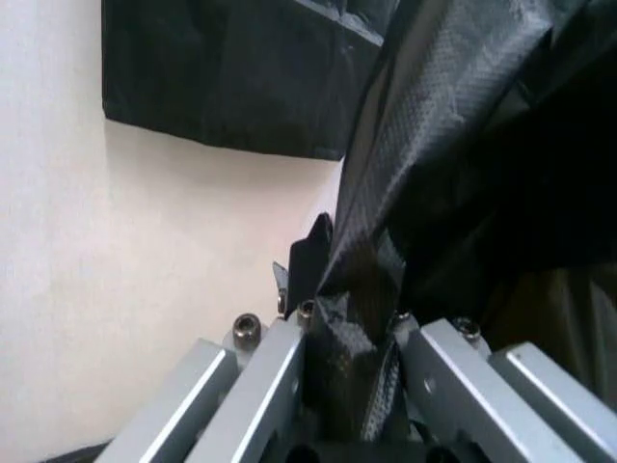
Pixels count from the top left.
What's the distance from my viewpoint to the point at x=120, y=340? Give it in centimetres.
Depth: 39.0 centimetres.
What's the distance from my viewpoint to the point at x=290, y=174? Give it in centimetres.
Depth: 42.5 centimetres.
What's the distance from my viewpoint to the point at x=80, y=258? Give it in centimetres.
Depth: 32.8 centimetres.
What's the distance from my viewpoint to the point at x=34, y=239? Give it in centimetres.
Depth: 30.0 centimetres.
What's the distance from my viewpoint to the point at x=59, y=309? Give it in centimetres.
Depth: 33.6 centimetres.
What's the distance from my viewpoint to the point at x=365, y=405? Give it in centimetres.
Depth: 8.4 centimetres.
